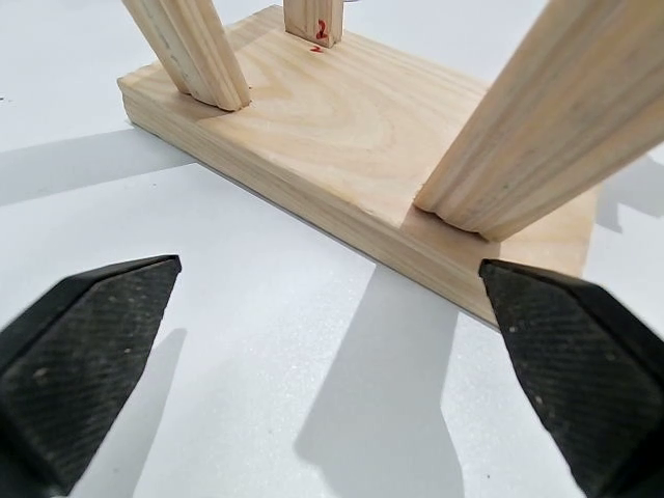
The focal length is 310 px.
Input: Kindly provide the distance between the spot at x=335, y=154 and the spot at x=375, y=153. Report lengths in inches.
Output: Roughly 0.7 in
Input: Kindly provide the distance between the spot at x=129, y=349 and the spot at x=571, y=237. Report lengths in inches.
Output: Roughly 6.2 in
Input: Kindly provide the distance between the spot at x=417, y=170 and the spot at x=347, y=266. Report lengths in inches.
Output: Roughly 2.2 in
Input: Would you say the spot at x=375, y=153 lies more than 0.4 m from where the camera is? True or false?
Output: False
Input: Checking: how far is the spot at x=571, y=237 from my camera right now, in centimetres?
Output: Roughly 12.9 cm
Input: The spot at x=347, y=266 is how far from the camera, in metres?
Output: Roughly 0.141 m
